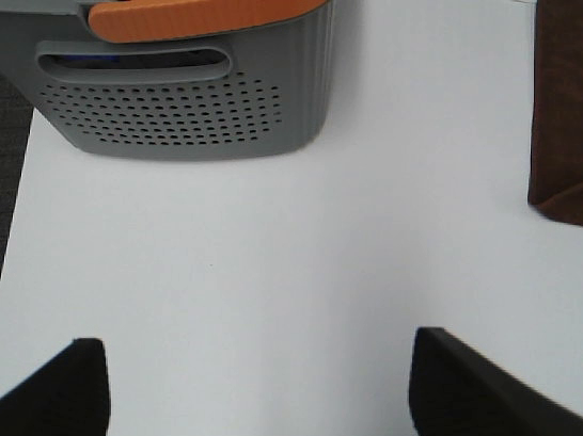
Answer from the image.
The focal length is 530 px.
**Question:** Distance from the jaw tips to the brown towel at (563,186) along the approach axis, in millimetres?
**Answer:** Approximately 289 mm

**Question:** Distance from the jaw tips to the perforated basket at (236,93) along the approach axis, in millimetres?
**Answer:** Approximately 264 mm

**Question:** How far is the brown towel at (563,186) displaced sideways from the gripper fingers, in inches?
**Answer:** Right 9.5 in

